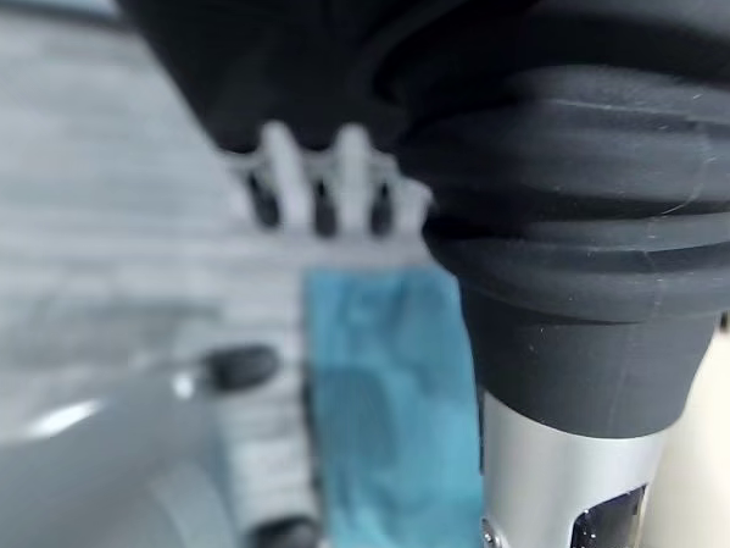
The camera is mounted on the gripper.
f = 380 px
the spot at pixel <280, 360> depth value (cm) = 55.3
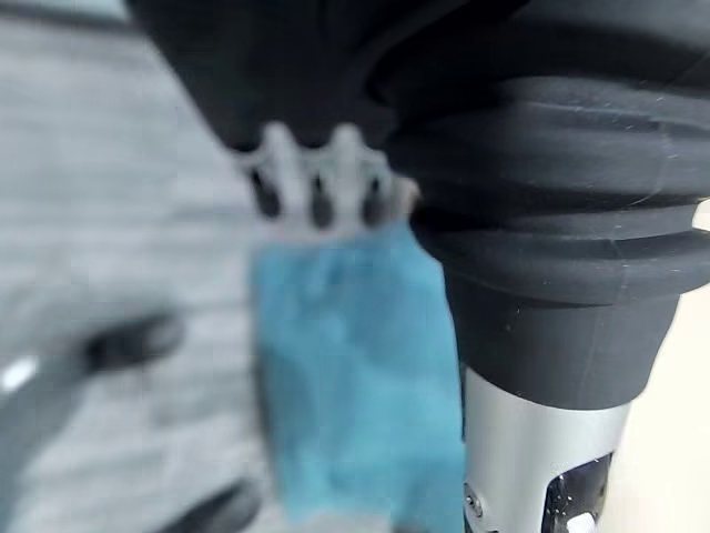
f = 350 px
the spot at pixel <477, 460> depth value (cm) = 11.6
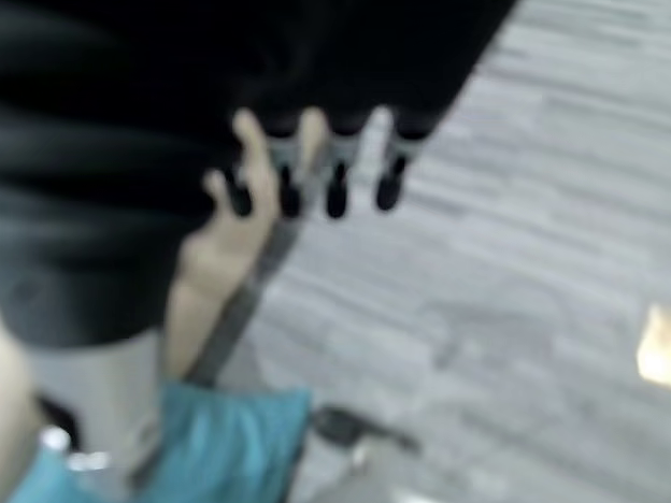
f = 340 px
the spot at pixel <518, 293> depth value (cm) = 62.6
